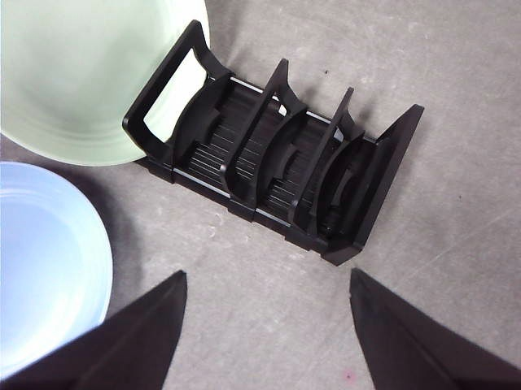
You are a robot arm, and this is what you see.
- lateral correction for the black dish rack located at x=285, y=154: Right
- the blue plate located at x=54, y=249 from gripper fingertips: 248 mm
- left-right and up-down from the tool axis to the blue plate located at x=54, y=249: Left 173 mm, down 79 mm
